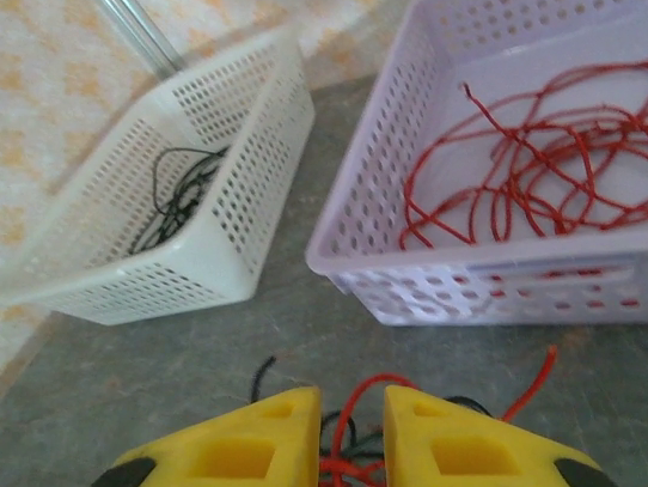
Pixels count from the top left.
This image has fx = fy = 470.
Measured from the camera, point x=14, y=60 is 0.594 m away.
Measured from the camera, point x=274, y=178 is 0.440 m away.
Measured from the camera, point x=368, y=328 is 0.318 m away.
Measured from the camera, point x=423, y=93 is 0.421 m away.
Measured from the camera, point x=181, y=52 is 0.728 m away.
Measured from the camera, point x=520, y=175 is 0.323 m away.
